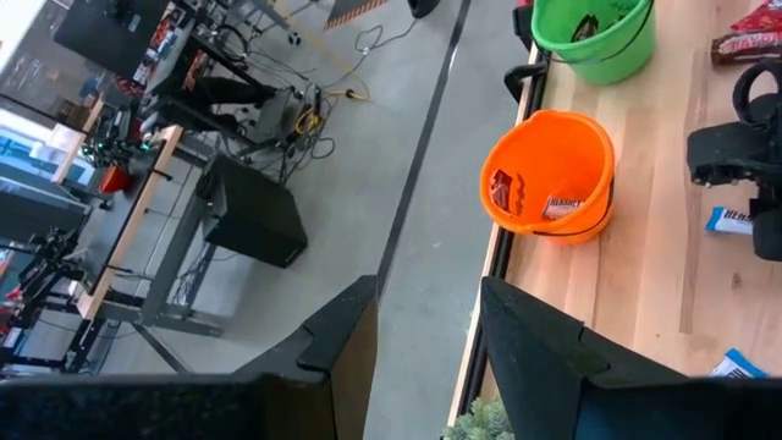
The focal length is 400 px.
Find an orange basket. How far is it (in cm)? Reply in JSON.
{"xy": [550, 160], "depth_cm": 57.5}
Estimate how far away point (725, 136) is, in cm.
35.4
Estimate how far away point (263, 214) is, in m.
2.360
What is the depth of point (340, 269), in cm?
223.2
